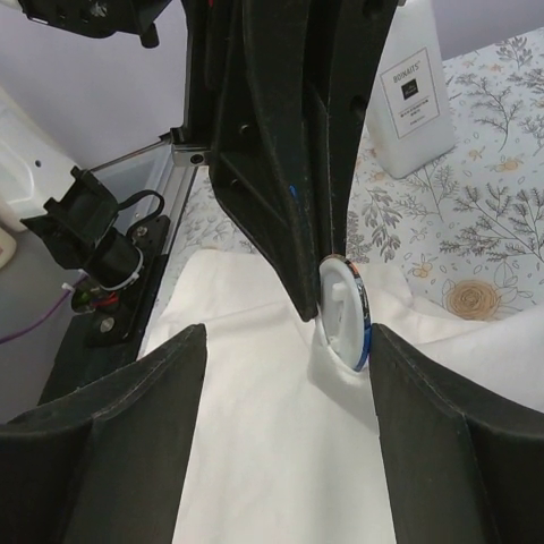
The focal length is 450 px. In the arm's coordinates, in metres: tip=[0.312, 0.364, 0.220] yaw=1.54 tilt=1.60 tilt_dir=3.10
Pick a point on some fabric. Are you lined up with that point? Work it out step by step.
Fabric: pixel (286, 467)
Where the gripper would land if lowered straight down: (404, 498)
Offset right in the image ≈ -0.084 m
Offset up in the image ≈ 0.030 m
Image right, in the arm's axes = (cos(yaw), sin(yaw)) = (cos(1.54), sin(1.54)) = (0.031, 1.000)
Image up, in the arm's axes = (-sin(yaw), cos(yaw)) = (-1.000, 0.031)
Move = offset right · image right + offset up · image up = -0.084 · (0.031, 1.000) + 0.030 · (-1.000, 0.031) = (-0.033, -0.083) m
Target = tip + move = (0.312, 0.364) + (-0.033, -0.083) = (0.279, 0.281) m
Distance to move = √((-0.033)² + (-0.083)²) = 0.089 m
Lined up (within 0.02 m)? 0.089 ≥ 0.02, so no
